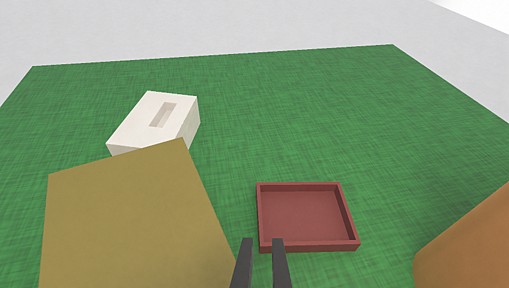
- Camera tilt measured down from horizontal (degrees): 45
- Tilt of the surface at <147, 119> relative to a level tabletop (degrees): 1
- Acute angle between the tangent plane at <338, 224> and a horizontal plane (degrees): 0
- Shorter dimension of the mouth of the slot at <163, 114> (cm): 2.1
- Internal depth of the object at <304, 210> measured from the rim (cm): 1.7
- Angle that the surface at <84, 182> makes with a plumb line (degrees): 90
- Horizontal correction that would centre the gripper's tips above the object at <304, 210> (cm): 12.9
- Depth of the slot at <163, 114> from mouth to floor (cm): 1.7
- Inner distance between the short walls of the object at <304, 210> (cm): 10.8
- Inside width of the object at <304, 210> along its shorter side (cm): 7.9
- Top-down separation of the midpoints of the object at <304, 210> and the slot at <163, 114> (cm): 24.5
